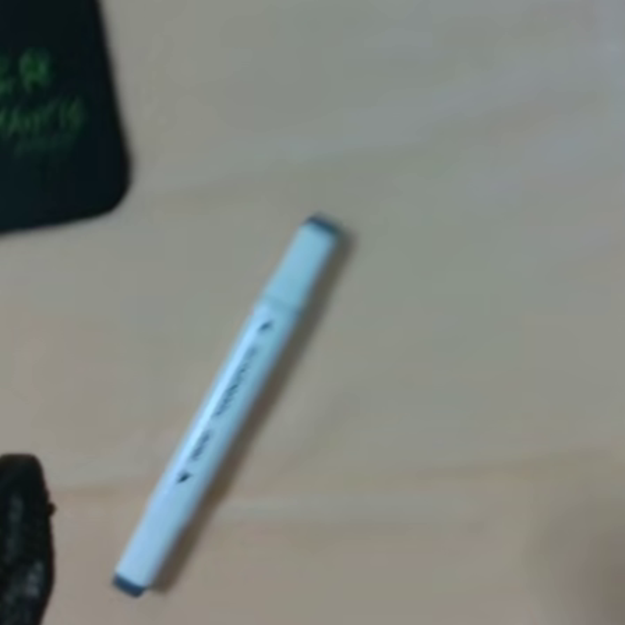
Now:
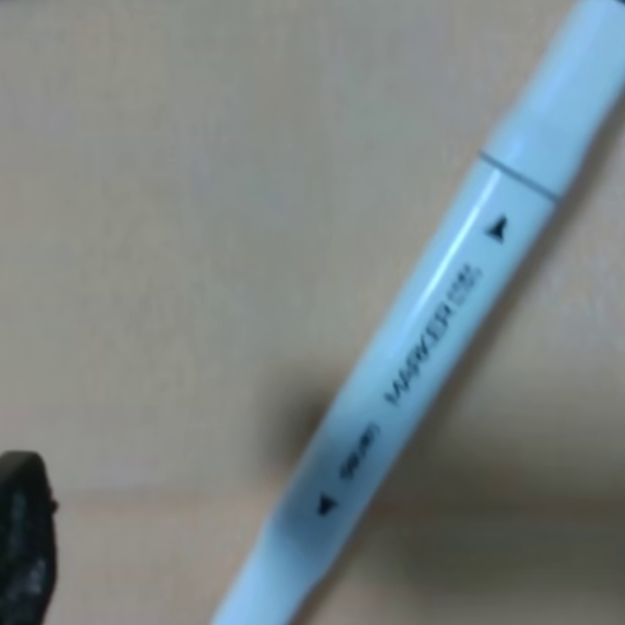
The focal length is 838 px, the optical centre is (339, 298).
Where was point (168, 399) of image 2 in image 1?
[106, 433]
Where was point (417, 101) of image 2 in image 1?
[237, 274]
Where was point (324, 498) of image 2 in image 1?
[184, 473]
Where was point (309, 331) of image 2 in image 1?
[183, 391]
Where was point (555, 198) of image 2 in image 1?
[298, 312]
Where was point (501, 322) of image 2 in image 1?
[283, 384]
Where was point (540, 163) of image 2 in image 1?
[287, 296]
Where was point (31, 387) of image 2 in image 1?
[32, 428]
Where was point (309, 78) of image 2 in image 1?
[185, 265]
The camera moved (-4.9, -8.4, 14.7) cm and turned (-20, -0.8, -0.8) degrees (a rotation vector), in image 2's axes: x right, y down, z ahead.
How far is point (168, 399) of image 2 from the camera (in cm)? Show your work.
Same point in image 1: (106, 433)
Lens distortion: small
Corrected for the turn = (106, 433) rotated by (20, 0.8, 0.8) degrees = (118, 134)
Parallax in y = 134 - 399 = -265 px
Pixels from centre = 134 - 298 = -164 px
Depth = (focal length · move down - pixels from centre · move ahead) / parallax = (838 · (-8.4) - (-164) · 14.7) / (-265) = (-7039.2 - (-2410.8)) / (-265) = -4628.4 / (-265) = 17.5 cm
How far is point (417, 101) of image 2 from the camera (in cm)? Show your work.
Same point in image 1: (237, 274)
Lens distortion: small
Corrected for the turn = (237, 274) rotated by (20, 0.8, 0.8) degrees = (244, -36)
Parallax in x = 244 - 417 = -173 px
Pixels from centre = 244 - 339 = -95 px
Depth = (focal length · move right - pixels from centre · move ahead) / parallax = (838 · (-4.9) - (-95) · 14.7) / (-173) = (-4106.2 - (-1396.5)) / (-173) = -2709.7 / (-173) = 15.7 cm
